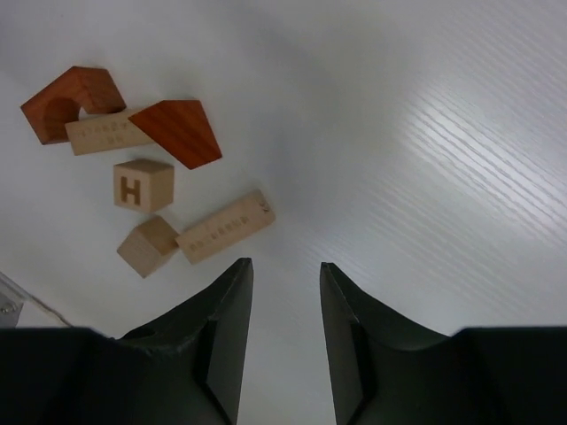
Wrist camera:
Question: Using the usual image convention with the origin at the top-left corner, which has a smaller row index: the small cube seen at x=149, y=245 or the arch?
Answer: the arch

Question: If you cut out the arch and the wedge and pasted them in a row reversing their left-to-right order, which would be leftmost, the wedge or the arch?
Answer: the wedge

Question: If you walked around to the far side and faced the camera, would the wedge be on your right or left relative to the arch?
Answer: left

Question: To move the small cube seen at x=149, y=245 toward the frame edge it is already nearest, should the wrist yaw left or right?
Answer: right

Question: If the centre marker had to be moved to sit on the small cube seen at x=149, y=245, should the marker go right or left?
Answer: left

